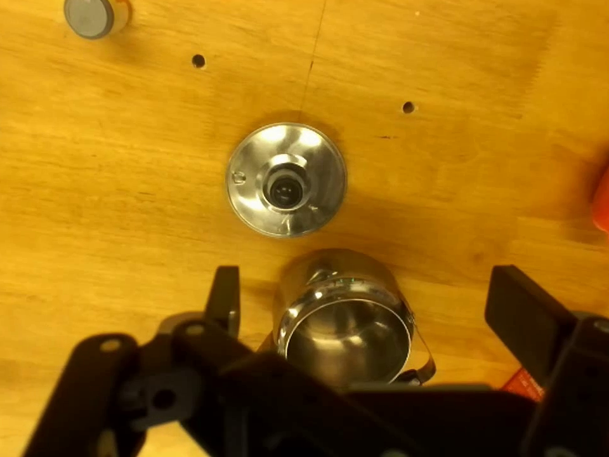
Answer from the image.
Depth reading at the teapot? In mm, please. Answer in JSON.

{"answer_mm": 359}

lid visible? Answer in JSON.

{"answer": true}

